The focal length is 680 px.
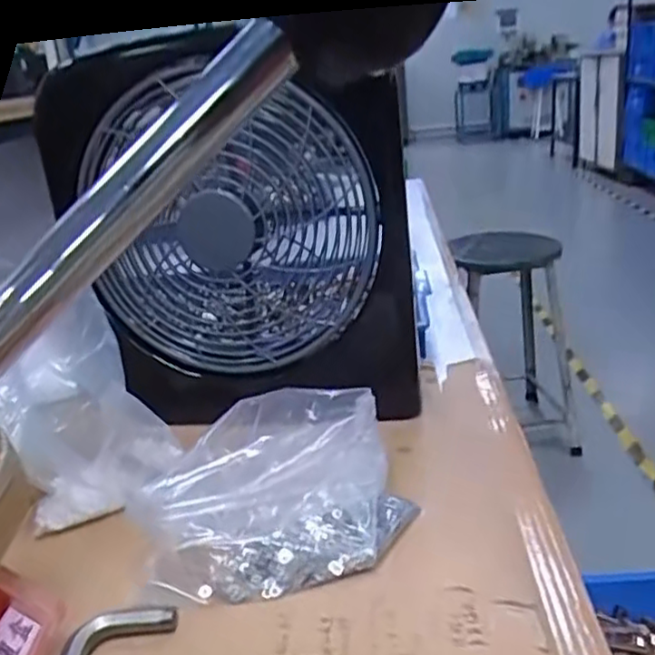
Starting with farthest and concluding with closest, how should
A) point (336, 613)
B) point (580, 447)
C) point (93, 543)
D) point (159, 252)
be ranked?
point (580, 447), point (159, 252), point (93, 543), point (336, 613)

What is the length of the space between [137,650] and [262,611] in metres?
0.072

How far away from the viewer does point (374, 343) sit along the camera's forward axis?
0.600 m

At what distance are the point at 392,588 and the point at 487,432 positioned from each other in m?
0.209

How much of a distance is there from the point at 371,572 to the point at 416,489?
105 mm

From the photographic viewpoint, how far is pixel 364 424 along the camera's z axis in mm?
466

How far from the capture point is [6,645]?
33.8 cm

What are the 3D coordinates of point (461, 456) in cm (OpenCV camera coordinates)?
(10.8, 10.4, 54.6)

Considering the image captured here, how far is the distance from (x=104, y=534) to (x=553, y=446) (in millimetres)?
1522

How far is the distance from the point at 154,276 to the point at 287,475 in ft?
0.795

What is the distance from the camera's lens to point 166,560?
1.385 ft

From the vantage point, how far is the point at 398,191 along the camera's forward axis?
530mm

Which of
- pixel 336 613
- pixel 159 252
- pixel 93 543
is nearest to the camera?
pixel 336 613

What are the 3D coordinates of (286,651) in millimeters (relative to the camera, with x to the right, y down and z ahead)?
(-22, 176, 369)

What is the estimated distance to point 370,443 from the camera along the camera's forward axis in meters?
0.465

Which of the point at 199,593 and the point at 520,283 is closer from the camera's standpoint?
the point at 199,593

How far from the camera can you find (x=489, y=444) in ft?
1.796

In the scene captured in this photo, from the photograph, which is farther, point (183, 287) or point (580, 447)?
point (580, 447)

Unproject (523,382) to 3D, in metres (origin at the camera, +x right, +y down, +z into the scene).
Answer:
(0.573, 0.161, 1.987)

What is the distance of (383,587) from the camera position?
0.403 m

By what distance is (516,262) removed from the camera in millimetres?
1679

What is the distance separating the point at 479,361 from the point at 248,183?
0.960ft

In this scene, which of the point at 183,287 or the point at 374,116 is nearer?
the point at 374,116
